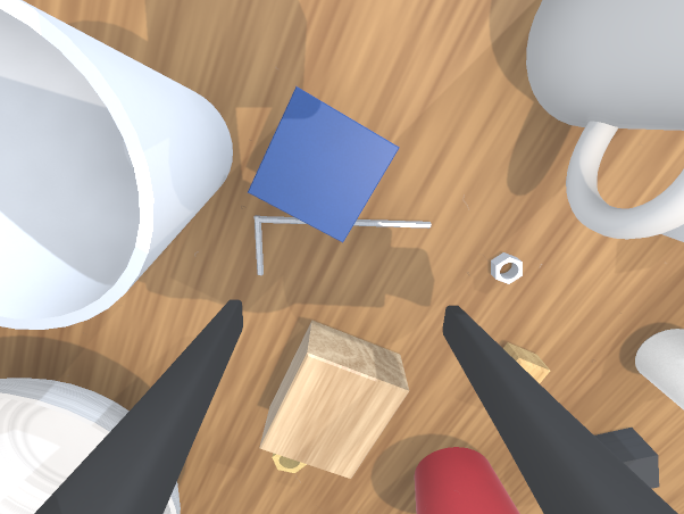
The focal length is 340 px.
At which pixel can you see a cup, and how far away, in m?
(74, 166), 0.127 m

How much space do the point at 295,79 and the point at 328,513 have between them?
280 mm

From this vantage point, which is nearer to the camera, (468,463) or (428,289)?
(428,289)

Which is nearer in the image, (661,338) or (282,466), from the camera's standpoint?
(661,338)

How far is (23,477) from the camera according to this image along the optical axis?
22.7cm

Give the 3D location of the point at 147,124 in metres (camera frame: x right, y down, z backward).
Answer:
(-0.042, -0.028, -0.072)

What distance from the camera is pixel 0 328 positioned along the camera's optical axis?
0.631ft

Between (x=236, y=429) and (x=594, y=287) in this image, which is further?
(x=236, y=429)

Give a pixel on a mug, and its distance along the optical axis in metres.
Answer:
[618,81], 0.103 metres

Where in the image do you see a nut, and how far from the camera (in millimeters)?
[510,273], 177 millimeters

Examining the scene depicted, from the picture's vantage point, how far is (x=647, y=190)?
0.537ft

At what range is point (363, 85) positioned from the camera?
147mm

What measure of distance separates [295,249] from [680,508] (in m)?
0.32

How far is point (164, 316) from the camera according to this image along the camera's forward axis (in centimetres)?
18.9

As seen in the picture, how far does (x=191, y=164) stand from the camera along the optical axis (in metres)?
0.10

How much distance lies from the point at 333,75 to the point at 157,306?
149 mm

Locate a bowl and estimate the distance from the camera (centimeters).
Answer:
(34, 444), 22.0 centimeters

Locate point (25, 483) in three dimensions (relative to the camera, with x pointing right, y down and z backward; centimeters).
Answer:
(-21.2, 15.1, -22.8)

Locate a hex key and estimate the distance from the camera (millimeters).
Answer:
(293,221), 166 millimeters

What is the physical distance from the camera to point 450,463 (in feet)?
0.70

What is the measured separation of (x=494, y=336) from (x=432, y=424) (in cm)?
7.1

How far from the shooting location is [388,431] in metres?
0.22

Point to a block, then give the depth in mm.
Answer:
(334, 400), 173 mm
